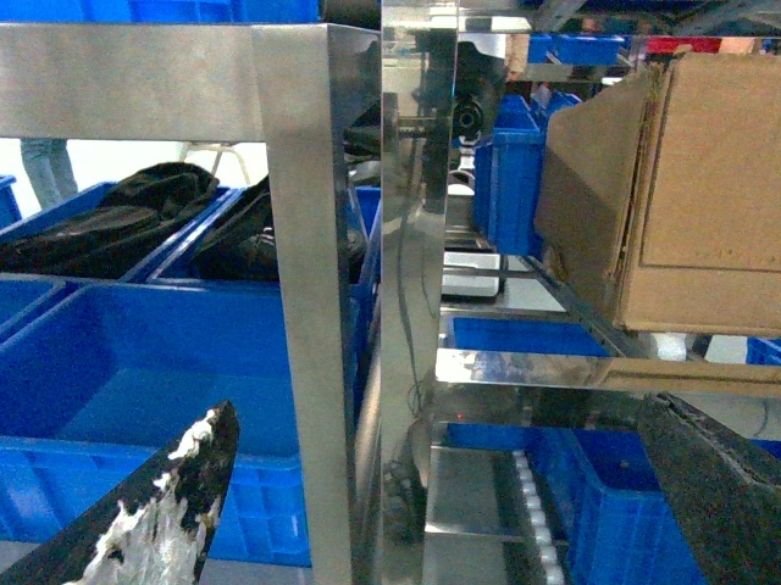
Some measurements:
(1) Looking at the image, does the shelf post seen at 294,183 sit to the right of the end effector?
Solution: nope
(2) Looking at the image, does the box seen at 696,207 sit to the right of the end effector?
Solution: yep
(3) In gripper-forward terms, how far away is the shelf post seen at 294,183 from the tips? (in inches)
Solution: 7.6 inches more.
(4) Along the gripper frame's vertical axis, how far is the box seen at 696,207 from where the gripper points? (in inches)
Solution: Move 1.9 inches down.
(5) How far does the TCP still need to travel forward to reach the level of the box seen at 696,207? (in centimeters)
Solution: That'd be 25.5 centimeters.
